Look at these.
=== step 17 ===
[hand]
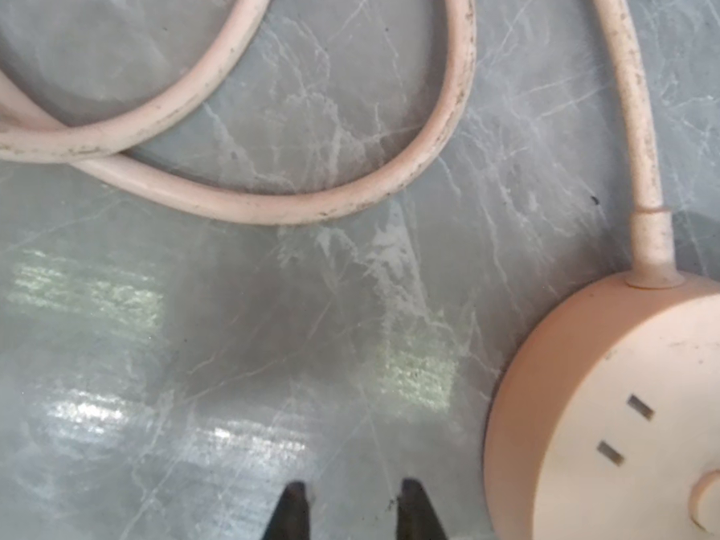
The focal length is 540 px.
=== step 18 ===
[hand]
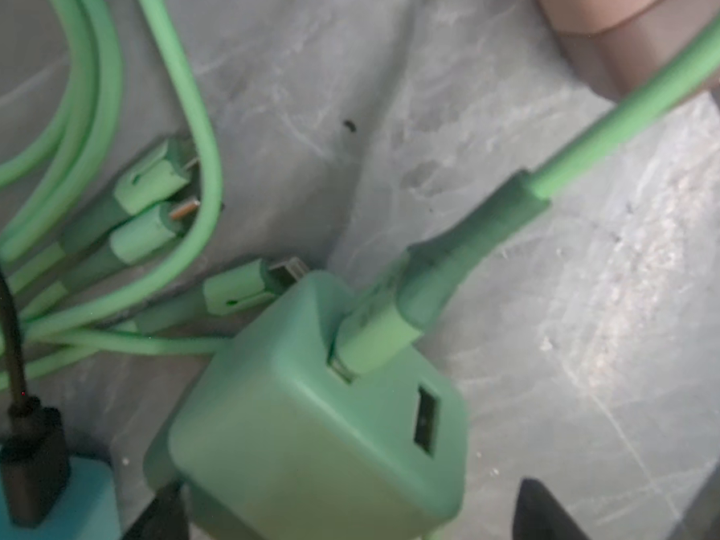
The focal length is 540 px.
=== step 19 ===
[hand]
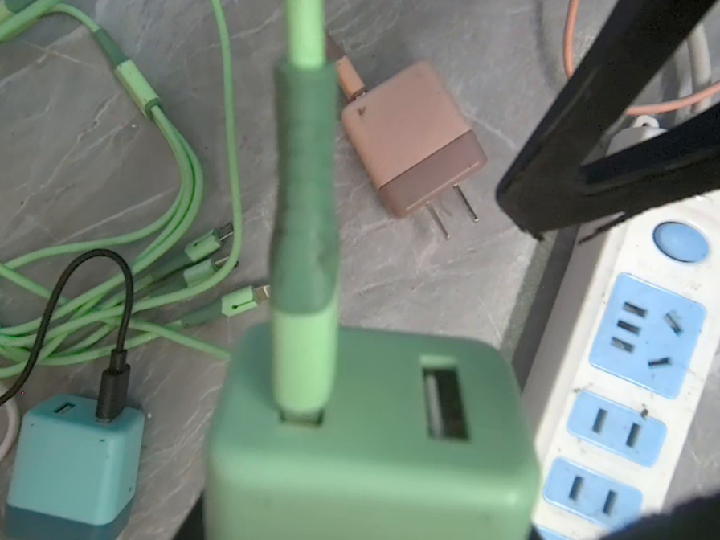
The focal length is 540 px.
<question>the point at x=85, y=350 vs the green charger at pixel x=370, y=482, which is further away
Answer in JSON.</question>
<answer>{"estimate": "point at x=85, y=350"}</answer>
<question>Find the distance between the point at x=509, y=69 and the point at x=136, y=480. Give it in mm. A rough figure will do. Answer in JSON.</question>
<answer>{"estimate_mm": 225}</answer>
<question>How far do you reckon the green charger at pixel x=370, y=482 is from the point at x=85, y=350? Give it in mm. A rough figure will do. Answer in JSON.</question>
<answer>{"estimate_mm": 202}</answer>
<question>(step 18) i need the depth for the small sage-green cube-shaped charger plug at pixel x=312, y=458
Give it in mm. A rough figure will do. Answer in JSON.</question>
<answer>{"estimate_mm": 85}</answer>
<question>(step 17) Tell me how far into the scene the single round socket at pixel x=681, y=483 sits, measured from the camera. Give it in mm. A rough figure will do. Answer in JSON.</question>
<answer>{"estimate_mm": 140}</answer>
